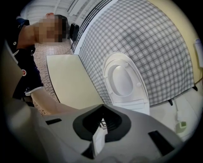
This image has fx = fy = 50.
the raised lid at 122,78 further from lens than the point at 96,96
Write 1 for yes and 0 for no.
0

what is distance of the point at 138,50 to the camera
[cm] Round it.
About 41 cm

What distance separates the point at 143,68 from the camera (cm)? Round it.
About 44 cm

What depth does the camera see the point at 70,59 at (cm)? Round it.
About 103 cm

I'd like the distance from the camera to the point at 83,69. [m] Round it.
About 1.22 m

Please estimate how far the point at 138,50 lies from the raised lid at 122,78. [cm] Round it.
About 39 cm

